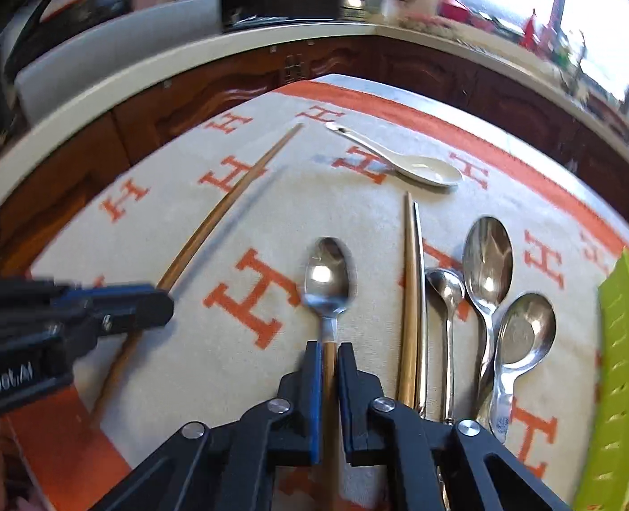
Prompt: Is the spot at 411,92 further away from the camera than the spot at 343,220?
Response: Yes

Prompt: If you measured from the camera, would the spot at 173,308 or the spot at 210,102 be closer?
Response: The spot at 173,308

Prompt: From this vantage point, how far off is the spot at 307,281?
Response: 14 centimeters

